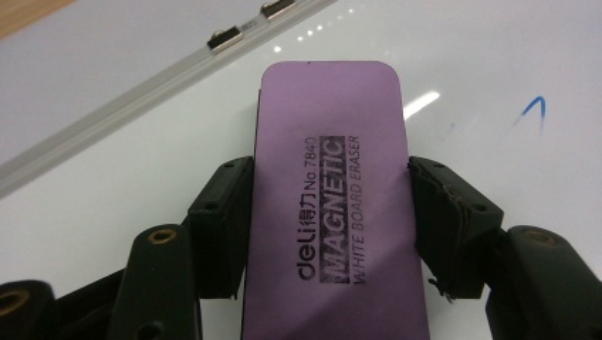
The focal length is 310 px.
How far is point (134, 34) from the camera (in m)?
0.188
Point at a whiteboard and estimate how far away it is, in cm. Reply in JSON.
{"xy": [496, 54], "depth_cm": 14.1}
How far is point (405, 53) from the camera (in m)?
0.148
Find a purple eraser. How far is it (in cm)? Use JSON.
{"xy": [335, 288], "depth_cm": 7.8}
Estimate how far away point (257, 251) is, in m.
0.082
